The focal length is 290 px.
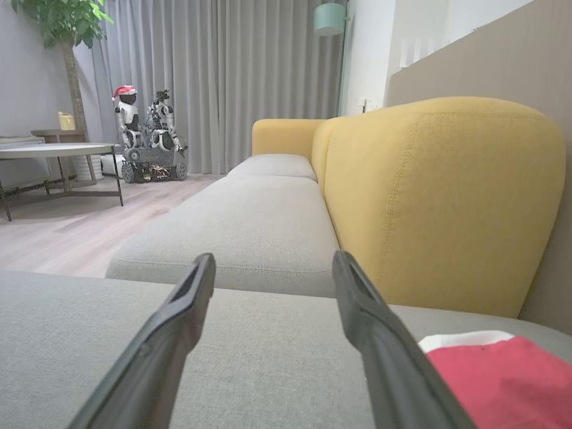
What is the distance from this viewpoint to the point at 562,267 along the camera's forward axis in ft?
1.654

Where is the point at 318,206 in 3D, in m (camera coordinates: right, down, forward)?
(0.116, -0.027, 1.072)

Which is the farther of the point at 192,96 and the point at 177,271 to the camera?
the point at 192,96

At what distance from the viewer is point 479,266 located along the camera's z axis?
20.72 inches

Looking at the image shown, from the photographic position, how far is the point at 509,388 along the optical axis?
0.196 metres

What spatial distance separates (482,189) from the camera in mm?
490

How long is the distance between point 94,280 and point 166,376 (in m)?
0.507

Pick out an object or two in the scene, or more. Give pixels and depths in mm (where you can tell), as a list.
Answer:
- garment (519,381): 199 mm
- low table (55,155)

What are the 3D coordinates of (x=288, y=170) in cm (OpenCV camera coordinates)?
(1.2, -27.5, 187.0)

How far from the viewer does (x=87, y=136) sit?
10.040 feet

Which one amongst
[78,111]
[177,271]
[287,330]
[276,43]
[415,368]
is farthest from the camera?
[276,43]

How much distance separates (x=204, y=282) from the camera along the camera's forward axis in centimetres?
9.3

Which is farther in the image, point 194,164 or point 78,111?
point 194,164

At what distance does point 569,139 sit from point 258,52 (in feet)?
11.711

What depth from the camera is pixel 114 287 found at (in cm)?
44.7

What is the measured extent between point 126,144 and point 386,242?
3.682m

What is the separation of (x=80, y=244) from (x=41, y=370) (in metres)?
1.523

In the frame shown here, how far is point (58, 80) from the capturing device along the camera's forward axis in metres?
2.911
